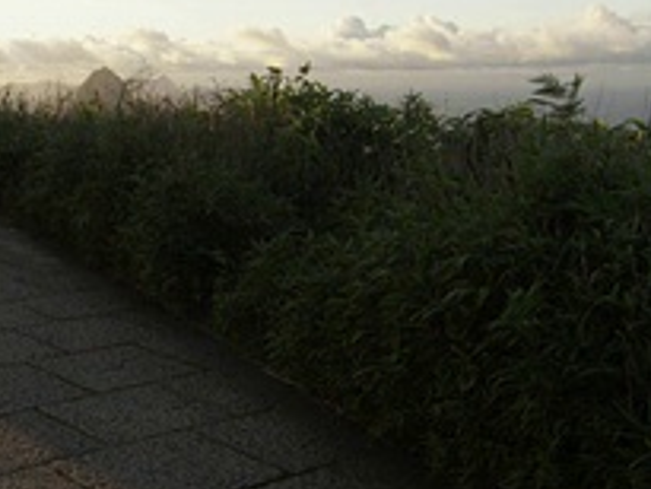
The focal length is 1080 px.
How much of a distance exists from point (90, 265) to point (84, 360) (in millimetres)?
1716

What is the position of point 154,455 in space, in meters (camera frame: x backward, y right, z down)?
(-3.56, -0.57, 0.71)

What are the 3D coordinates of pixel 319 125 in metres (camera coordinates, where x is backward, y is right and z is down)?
(-6.10, -0.05, -0.66)

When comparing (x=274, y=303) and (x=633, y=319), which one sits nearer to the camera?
(x=633, y=319)

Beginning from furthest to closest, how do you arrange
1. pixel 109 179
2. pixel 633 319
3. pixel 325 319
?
pixel 109 179 > pixel 325 319 > pixel 633 319

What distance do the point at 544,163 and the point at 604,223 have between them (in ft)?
1.05

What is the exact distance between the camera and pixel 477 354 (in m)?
3.43

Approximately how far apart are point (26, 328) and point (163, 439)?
5.07 feet

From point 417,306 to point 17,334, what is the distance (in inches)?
82.7

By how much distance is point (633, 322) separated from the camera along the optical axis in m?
3.17

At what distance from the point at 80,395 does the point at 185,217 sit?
1.47m

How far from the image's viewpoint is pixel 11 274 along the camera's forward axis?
5969mm

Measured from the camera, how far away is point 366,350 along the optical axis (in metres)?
3.86

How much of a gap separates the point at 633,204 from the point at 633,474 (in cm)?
98

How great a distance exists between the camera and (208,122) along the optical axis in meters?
6.57

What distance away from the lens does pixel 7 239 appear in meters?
6.81

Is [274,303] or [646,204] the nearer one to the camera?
[646,204]

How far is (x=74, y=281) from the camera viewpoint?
594 cm

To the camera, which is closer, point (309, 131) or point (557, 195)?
point (557, 195)

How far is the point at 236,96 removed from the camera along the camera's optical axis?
690cm

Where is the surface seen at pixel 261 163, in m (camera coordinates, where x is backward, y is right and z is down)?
(-5.78, -0.35, -0.43)

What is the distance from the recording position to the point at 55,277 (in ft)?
19.6

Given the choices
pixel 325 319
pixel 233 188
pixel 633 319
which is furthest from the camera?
pixel 233 188
